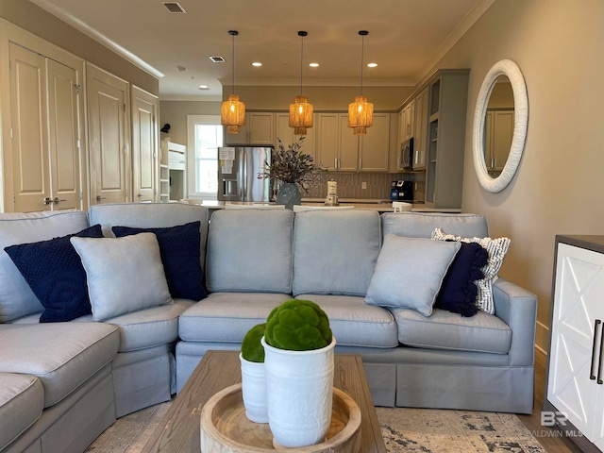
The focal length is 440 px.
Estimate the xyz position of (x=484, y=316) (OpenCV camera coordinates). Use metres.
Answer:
(0.92, 0.45, 2.22)

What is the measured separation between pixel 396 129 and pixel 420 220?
4793 millimetres

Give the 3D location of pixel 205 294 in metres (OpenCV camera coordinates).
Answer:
(-0.57, 0.40, 2.60)

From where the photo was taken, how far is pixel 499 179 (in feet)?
12.1

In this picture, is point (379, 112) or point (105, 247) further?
point (379, 112)

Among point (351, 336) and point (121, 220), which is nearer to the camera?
point (351, 336)

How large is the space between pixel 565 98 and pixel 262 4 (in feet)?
9.13

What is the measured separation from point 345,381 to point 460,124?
3.94 meters

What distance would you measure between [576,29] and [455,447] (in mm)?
2530

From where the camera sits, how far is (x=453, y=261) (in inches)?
92.1

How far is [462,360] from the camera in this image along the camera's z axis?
2.18 metres

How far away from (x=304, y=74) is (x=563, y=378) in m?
5.88

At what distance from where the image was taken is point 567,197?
9.09 ft

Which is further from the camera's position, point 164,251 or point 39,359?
point 164,251

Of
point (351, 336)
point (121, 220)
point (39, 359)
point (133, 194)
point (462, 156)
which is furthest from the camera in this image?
point (133, 194)

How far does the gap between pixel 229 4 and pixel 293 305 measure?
3.95 metres

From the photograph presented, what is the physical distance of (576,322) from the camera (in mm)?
1865

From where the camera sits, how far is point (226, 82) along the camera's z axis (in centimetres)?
736

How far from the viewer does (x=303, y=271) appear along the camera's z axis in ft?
8.94

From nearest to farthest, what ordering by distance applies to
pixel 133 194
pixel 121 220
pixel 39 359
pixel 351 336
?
pixel 39 359 → pixel 351 336 → pixel 121 220 → pixel 133 194

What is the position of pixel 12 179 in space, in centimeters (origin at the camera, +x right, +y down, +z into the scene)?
(-247, -40, 376)

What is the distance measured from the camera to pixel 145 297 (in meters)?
2.25

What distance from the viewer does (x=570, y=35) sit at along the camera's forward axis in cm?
278
